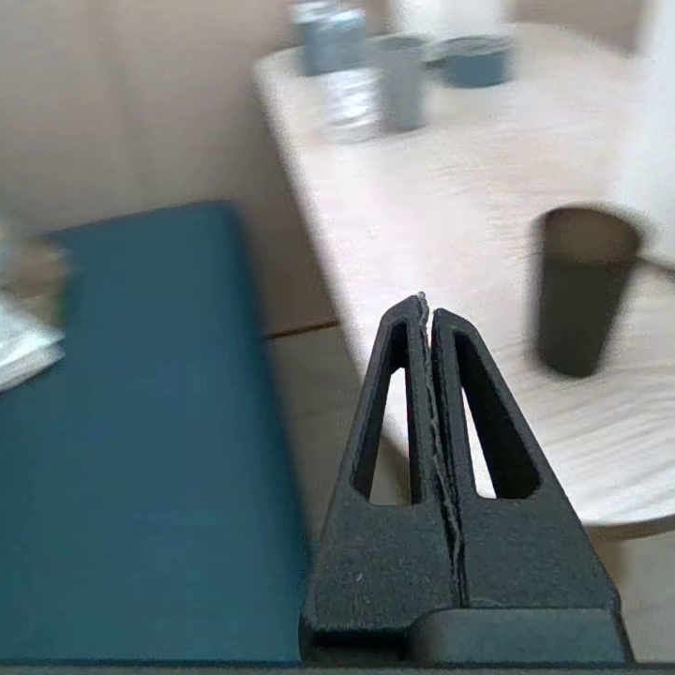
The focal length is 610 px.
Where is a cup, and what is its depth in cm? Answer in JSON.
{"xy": [581, 286], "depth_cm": 41.4}
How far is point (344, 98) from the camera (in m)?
0.860
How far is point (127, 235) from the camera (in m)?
1.413
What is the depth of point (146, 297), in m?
1.204
